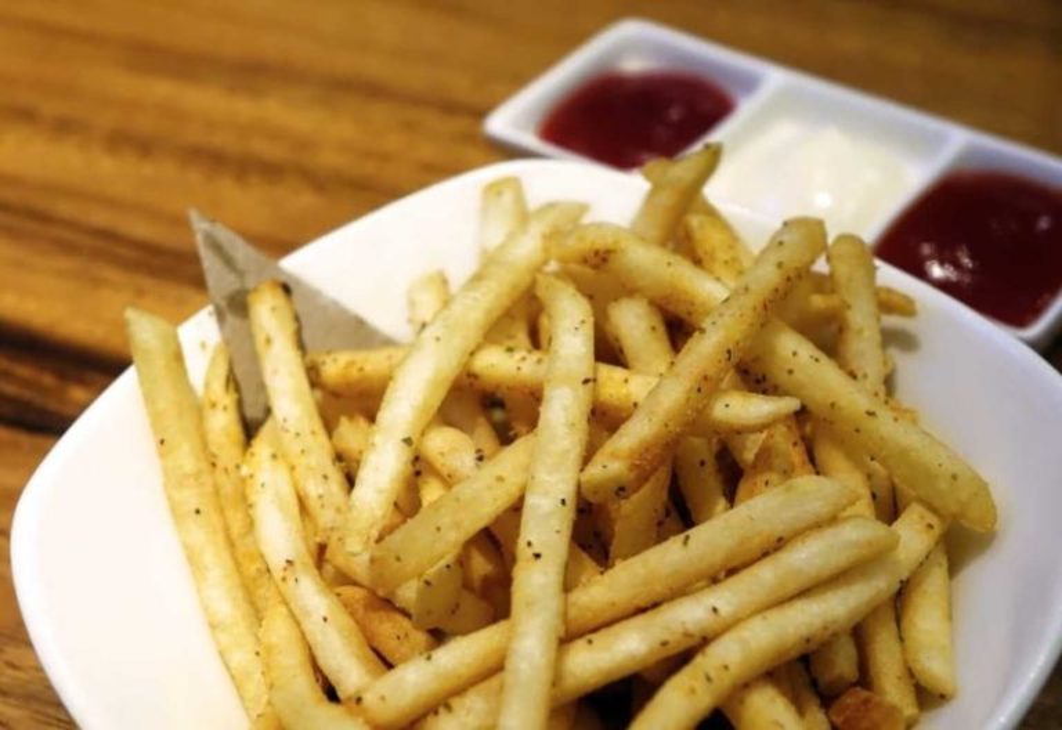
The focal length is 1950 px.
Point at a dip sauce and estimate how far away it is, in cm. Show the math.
Location: (813, 174)
Edge pixels: (719, 166), (913, 183)
Size in pixels = √((913 − 719)² + (183 − 166)²) = 195 px
Real size ≈ 4.6 cm
Depth = focal length × real size ÷ size in pixels = 1950 × 4.6 ÷ 195 = 46.0 cm
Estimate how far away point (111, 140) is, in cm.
47.3
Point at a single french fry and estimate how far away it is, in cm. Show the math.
Location: (617, 593)
Edge pixels: (364, 714), (845, 490)
Size in pixels = √((845 − 364)² + (714 − 490)²) = 531 px
Real size ≈ 7.5 cm
Depth = focal length × real size ÷ size in pixels = 1950 × 7.5 ÷ 531 = 27.5 cm
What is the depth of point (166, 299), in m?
0.415
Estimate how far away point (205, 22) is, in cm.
52.8
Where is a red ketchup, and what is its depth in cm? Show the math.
Location: (636, 116)
Edge pixels: (538, 130), (733, 103)
Size in pixels = √((733 − 538)² + (130 − 103)²) = 197 px
Real size ≈ 4.8 cm
Depth = focal length × real size ÷ size in pixels = 1950 × 4.8 ÷ 197 = 47.5 cm
